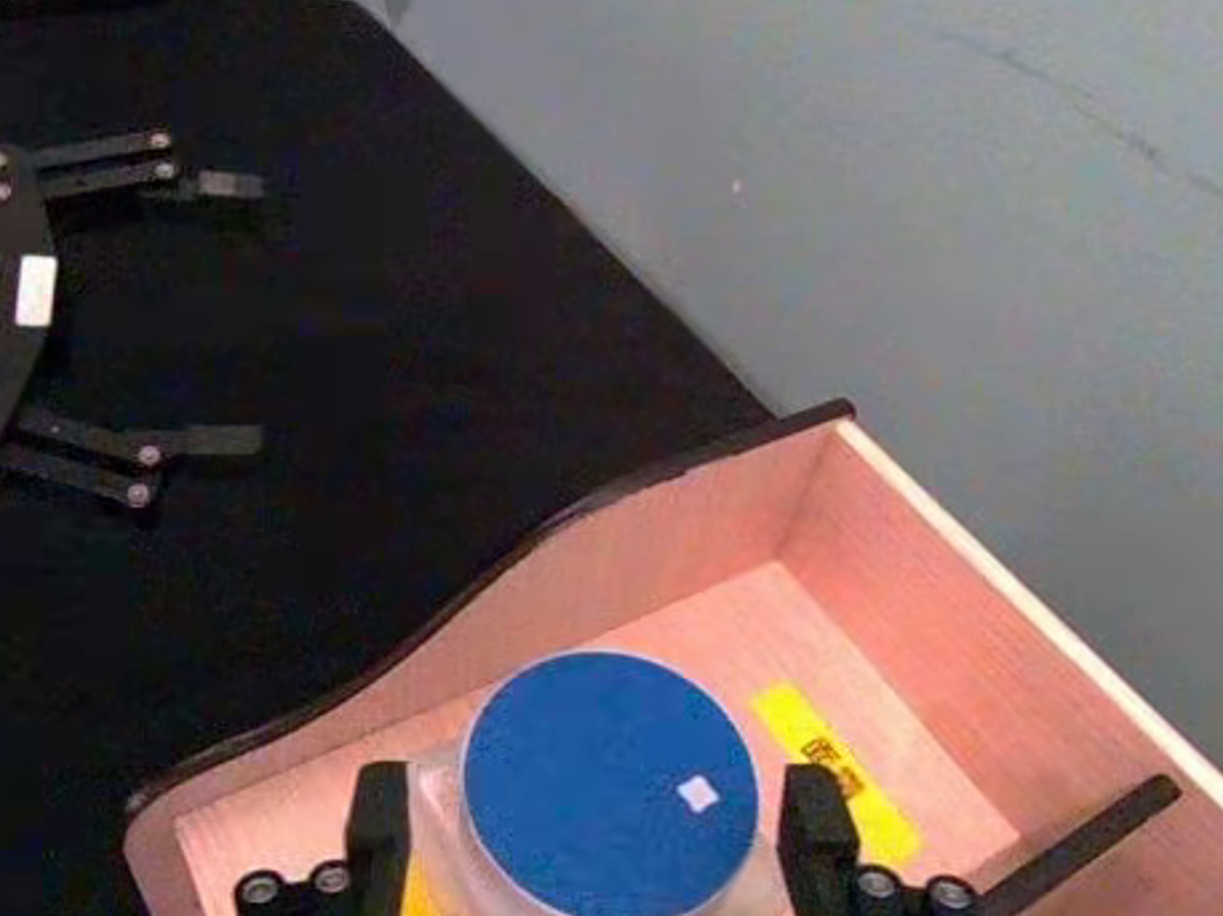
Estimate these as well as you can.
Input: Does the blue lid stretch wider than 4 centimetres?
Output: yes
